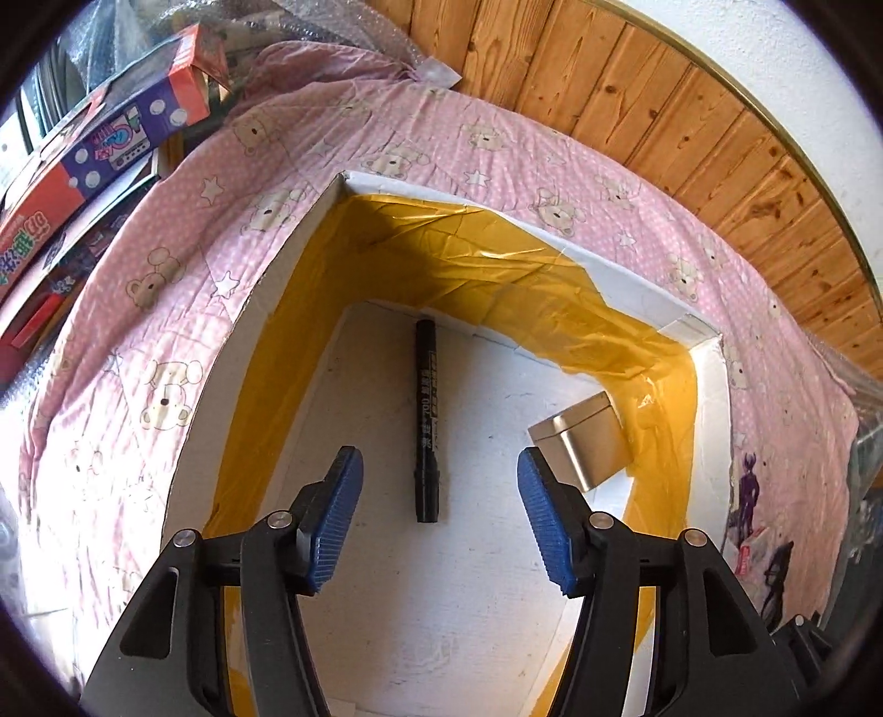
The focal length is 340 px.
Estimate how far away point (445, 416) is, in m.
0.226
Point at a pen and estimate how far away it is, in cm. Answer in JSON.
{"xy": [426, 418], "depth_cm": 21.3}
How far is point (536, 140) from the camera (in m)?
0.353
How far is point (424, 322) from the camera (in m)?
0.233
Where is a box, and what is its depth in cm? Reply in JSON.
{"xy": [708, 386], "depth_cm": 14.7}
